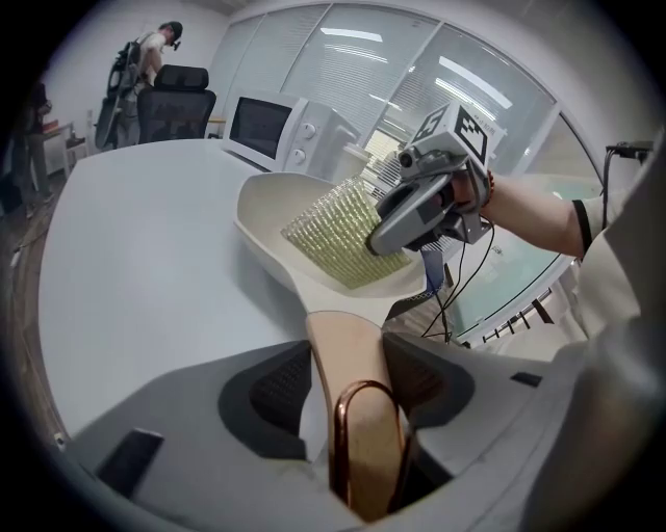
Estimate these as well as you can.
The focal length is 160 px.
| lens-to-point at (364, 269) distance (mm) | 159 |
| spatial distance the point at (476, 190) to the point at (421, 170) (mm) | 62 |
| Euclidean the point at (364, 269)–the point at (369, 254) (mm) | 19 |
